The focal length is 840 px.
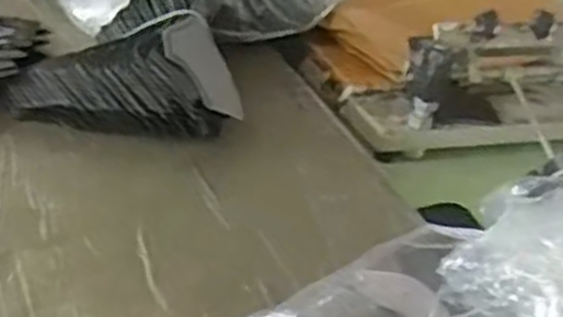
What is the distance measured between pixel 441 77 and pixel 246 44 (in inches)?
10.11

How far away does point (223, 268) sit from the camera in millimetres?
736

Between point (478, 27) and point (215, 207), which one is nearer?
point (215, 207)

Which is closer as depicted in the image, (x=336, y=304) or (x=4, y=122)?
(x=336, y=304)

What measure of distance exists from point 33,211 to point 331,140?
32.7 cm

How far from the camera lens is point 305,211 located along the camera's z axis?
0.814m

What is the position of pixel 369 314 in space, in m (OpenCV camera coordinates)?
(0.061, 0.108, 0.598)

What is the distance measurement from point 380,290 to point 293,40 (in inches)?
22.18

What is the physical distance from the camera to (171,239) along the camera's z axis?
757 mm

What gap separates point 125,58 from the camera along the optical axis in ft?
2.779

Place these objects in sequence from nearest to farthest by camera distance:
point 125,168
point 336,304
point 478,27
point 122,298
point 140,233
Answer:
point 336,304 → point 122,298 → point 140,233 → point 125,168 → point 478,27

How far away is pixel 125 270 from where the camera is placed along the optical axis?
71.1 cm

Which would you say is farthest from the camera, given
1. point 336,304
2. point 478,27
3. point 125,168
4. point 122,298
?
point 478,27

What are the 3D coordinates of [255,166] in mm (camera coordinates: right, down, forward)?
(-27, 8, 867)

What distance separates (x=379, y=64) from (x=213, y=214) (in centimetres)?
41.9

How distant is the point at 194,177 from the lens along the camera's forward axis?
0.843 metres

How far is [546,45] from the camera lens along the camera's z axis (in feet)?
3.448

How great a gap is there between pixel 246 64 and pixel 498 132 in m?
0.309

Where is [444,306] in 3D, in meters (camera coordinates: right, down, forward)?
(0.112, 0.103, 0.601)

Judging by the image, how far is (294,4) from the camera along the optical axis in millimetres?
1057

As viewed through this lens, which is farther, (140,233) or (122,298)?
(140,233)

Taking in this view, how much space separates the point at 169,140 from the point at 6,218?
0.206m

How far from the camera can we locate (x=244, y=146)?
2.924 feet
